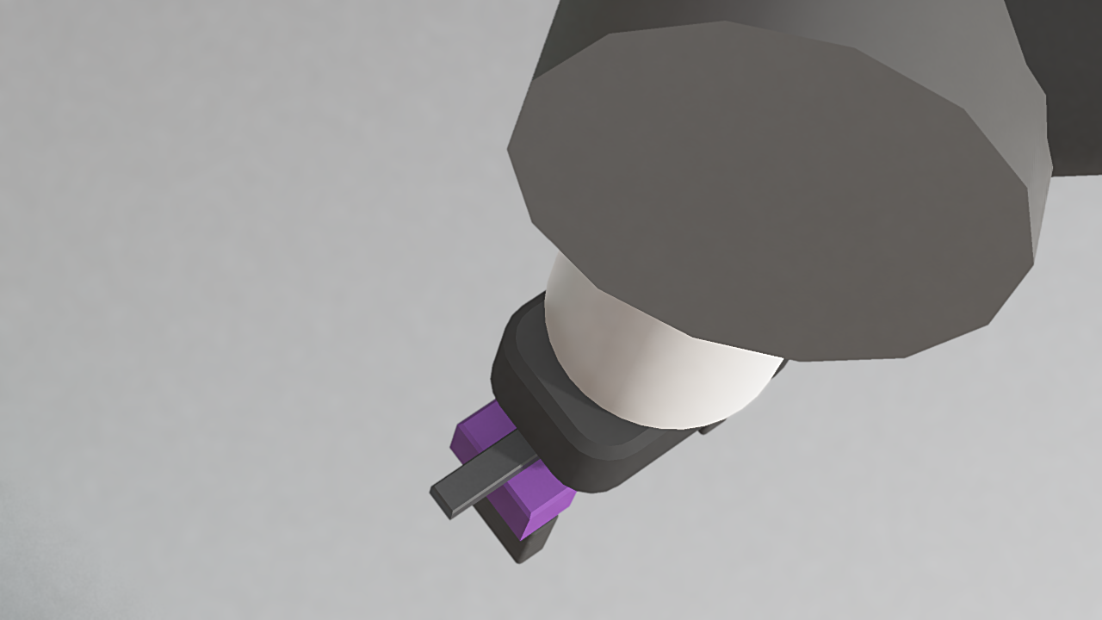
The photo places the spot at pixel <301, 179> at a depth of two hundred nine centimetres.
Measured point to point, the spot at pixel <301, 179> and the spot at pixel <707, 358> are one hundred sixty-one centimetres apart.
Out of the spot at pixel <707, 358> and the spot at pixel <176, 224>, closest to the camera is the spot at pixel <707, 358>.
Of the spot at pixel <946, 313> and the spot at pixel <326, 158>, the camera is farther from the spot at pixel <326, 158>.
